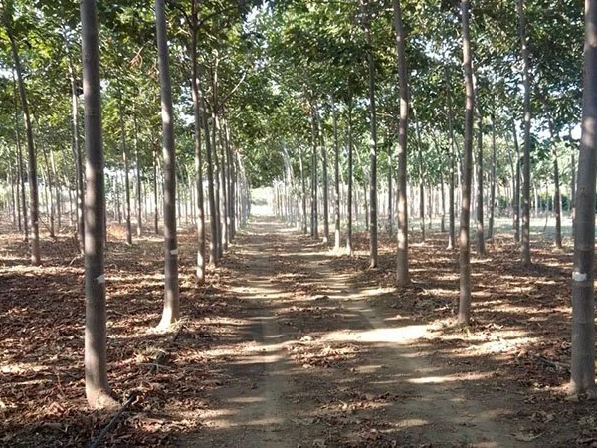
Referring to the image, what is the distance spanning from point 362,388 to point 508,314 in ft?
14.7

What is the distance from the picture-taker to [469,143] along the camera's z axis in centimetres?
775

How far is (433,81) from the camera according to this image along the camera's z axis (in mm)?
18480

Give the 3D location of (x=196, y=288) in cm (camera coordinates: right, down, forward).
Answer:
(-223, 141, 1214)

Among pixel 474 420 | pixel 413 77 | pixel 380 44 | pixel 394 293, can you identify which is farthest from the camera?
pixel 413 77

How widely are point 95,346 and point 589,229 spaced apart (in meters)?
4.68

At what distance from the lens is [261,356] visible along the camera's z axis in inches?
278

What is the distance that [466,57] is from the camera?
26.2 feet

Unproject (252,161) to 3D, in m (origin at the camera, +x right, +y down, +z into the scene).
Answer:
(-4.09, -5.53, 49.00)

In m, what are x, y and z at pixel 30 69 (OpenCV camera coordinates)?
(-8.19, -4.73, 17.13)

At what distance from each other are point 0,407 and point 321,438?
9.57 ft

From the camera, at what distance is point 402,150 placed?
11.7 metres

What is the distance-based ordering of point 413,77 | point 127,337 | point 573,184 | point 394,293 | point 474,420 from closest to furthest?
point 474,420 < point 127,337 < point 394,293 < point 413,77 < point 573,184

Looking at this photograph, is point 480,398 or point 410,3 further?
point 410,3

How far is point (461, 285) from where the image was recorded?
8139mm

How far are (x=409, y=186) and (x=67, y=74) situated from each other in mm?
38275

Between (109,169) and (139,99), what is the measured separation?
21.1 meters

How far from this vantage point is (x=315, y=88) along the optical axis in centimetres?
2012

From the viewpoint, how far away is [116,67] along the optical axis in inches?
630

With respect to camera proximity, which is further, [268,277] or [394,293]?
[268,277]

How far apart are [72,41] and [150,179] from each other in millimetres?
20084

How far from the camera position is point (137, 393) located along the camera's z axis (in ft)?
17.9

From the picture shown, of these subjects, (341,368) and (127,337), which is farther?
(127,337)
